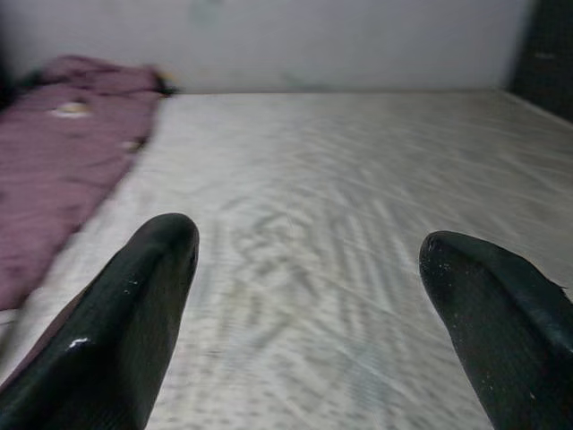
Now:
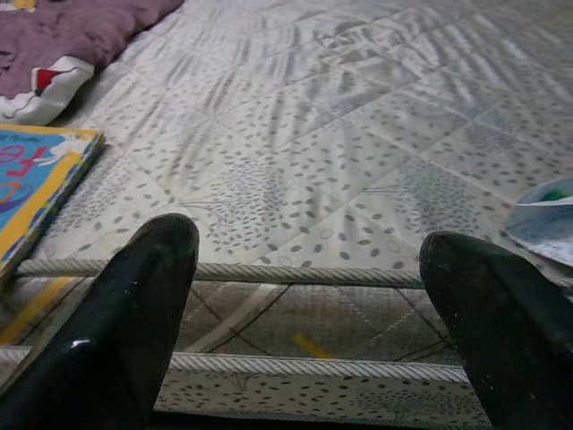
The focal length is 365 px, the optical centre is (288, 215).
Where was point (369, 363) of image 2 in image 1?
out of view
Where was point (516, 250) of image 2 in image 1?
out of view
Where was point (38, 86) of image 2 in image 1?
out of view
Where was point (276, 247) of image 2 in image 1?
out of view
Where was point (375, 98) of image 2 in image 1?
[275, 334]
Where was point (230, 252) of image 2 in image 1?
out of view
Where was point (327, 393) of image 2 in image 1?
out of view
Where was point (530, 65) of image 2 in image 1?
[412, 275]
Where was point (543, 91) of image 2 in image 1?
[418, 314]
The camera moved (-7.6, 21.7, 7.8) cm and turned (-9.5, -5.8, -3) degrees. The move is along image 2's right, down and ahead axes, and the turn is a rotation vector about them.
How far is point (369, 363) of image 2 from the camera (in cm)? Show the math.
In image 1: out of view, so can't triangulate
Depth ≈ 26.2 cm
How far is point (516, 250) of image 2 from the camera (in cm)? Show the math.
In image 1: out of view, so can't triangulate
Depth ≈ 26.5 cm
